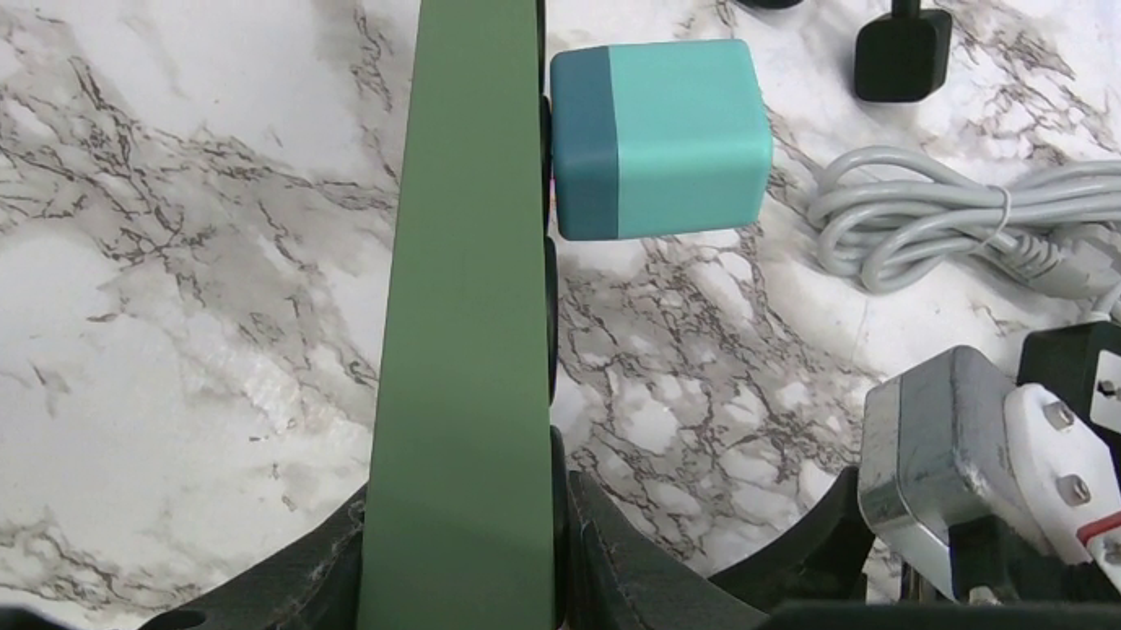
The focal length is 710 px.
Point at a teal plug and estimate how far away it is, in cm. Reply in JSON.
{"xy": [661, 126], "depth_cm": 14.8}
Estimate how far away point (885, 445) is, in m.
0.14
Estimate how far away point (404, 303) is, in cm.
12.3
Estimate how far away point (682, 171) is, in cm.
14.8
